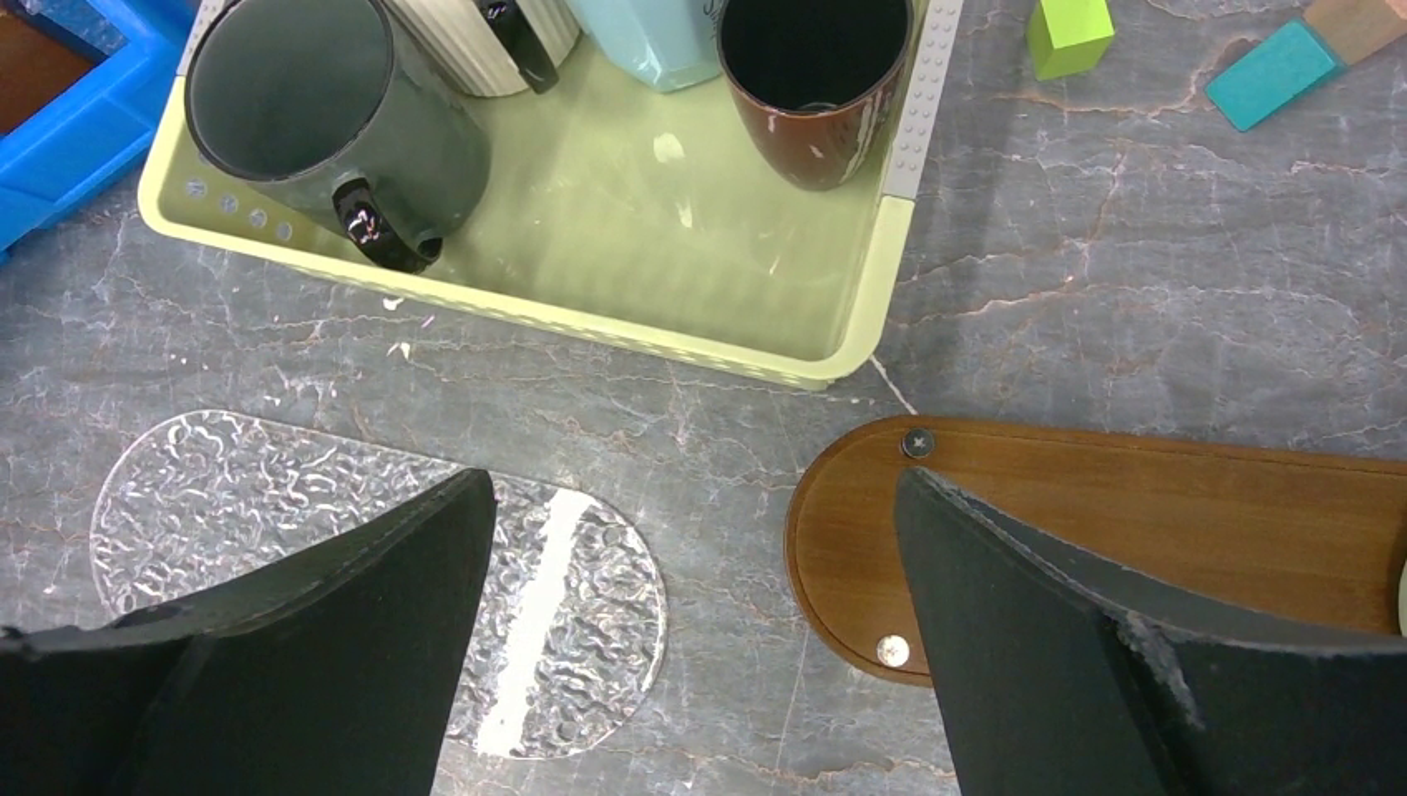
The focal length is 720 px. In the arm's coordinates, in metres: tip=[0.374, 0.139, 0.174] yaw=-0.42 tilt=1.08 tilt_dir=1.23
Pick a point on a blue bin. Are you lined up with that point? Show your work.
Blue bin: pixel (80, 141)
Spot straight below the gripper: (754, 507)
Offset right in the picture ≈ -0.318 m
Offset up in the picture ≈ 0.175 m
Picture right, in the arm's axes = (cos(yaw), sin(yaw)) = (cos(-0.42), sin(-0.42)) = (0.913, -0.408)
Picture up, in the arm's axes = (-sin(yaw), cos(yaw)) = (0.408, 0.913)
Move = offset right * picture right + offset up * picture up = -0.318 * (0.913, -0.408) + 0.175 * (0.408, 0.913) = (-0.219, 0.290) m
Goal = tip + move = (0.374, 0.139) + (-0.219, 0.290) = (0.155, 0.429) m
Length of the move = sqrt((-0.219)^2 + 0.290^2) = 0.363 m
Lined up (within 0.02 m)? 0.363 >= 0.02, so no
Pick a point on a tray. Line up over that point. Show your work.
Tray: pixel (642, 244)
Spot straight below the gripper: (754, 507)
Offset right in the picture ≈ -0.050 m
Offset up in the picture ≈ 0.121 m
Picture right, in the arm's axes = (cos(yaw), sin(yaw)) = (cos(-0.42), sin(-0.42)) = (0.913, -0.408)
Picture up, in the arm's axes = (-sin(yaw), cos(yaw)) = (0.408, 0.913)
Move = offset right * picture right + offset up * picture up = -0.050 * (0.913, -0.408) + 0.121 * (0.408, 0.913) = (0.004, 0.131) m
Goal = tip + move = (0.374, 0.139) + (0.004, 0.131) = (0.378, 0.270) m
Length of the move = sqrt(0.004^2 + 0.131^2) = 0.131 m
Already lined up (within 0.02 m)? 0.131 >= 0.02, so no
